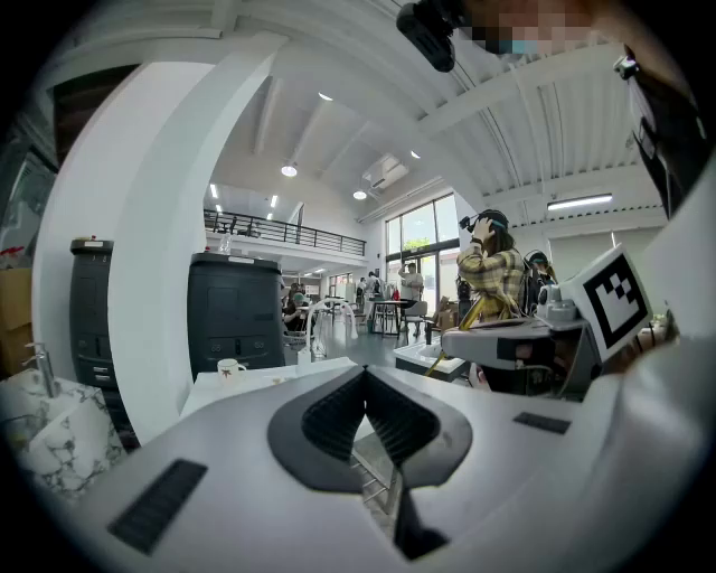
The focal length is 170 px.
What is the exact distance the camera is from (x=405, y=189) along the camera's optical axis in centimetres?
529.6

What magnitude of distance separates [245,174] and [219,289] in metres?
6.070

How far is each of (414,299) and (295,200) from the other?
5.519 meters

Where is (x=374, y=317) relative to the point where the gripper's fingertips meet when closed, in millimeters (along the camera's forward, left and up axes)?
(3701, -301, -694)

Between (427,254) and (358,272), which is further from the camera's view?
(358,272)

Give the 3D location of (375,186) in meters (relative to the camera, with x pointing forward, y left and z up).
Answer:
(5.140, -0.486, 3.289)

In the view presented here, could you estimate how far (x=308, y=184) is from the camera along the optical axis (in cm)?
565.1

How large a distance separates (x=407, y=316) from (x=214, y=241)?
541.1cm

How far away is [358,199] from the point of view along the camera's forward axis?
7022 millimetres

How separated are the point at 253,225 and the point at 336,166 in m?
3.524

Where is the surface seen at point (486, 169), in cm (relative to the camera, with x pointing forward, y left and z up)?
(171.3, -171.0, 157.7)

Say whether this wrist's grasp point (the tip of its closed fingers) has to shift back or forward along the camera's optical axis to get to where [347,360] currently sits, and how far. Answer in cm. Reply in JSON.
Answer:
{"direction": "forward", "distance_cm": 72.5}

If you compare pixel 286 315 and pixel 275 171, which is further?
pixel 275 171

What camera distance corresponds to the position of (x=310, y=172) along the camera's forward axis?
5.297 meters

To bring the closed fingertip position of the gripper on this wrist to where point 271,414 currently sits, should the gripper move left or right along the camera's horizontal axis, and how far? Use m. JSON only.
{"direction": "left", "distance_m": 0.044}

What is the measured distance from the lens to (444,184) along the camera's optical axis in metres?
4.552

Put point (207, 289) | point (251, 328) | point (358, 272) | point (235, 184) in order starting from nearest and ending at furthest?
point (207, 289) → point (251, 328) → point (235, 184) → point (358, 272)

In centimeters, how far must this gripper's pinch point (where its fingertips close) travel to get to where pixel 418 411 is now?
5.2

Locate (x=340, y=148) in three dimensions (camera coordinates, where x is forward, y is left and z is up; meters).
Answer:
(4.320, 0.616, 4.195)

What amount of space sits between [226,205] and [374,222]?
5.883 m

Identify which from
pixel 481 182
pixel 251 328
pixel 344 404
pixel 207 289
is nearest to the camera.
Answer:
pixel 344 404

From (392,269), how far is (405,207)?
2438 millimetres

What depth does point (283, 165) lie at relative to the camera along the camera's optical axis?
191.72 inches

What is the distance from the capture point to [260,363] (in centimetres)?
82.1

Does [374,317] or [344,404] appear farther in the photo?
[374,317]

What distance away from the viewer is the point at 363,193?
19.545 ft

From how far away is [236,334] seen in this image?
0.752m
